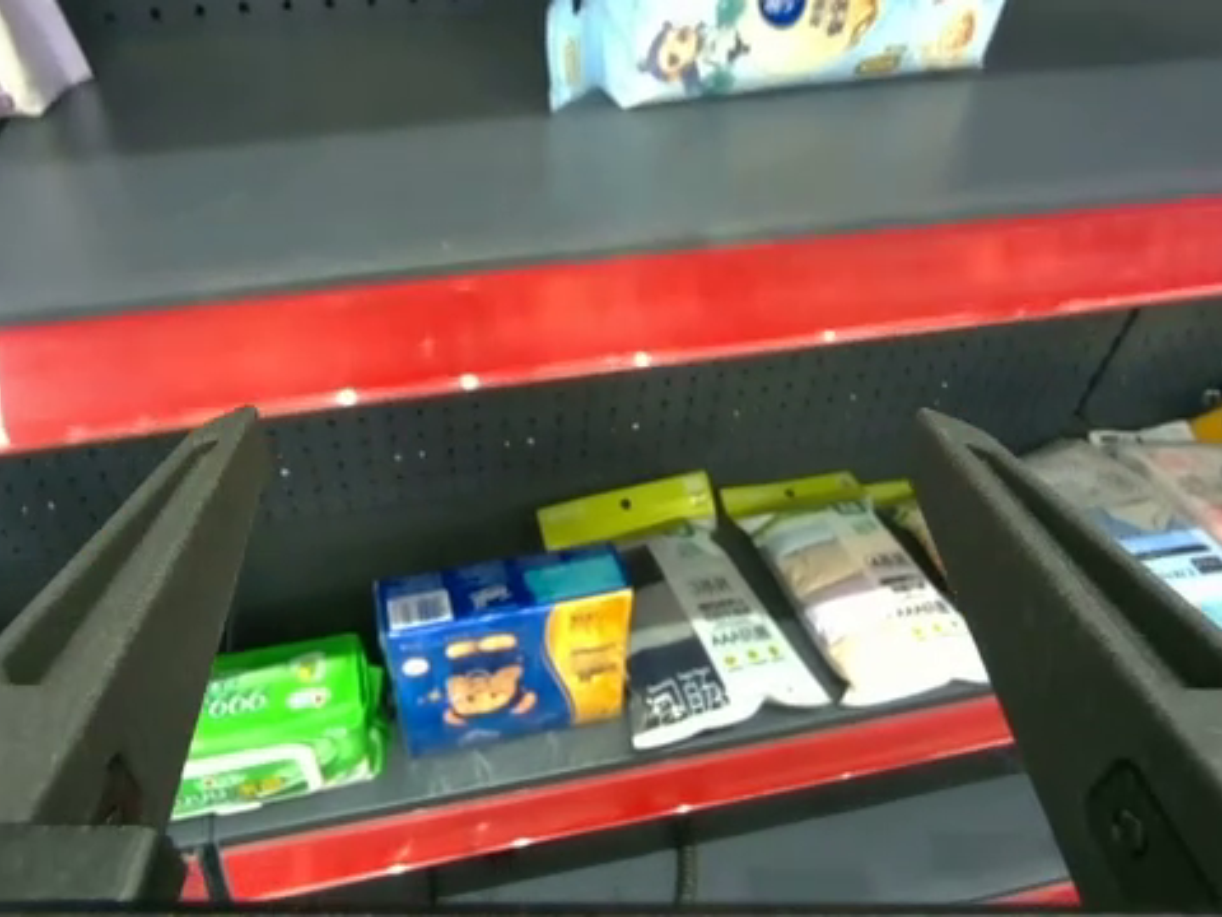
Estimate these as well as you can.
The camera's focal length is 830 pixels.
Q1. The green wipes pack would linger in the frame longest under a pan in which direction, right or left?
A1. left

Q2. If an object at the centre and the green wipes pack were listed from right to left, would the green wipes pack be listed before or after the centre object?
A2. after

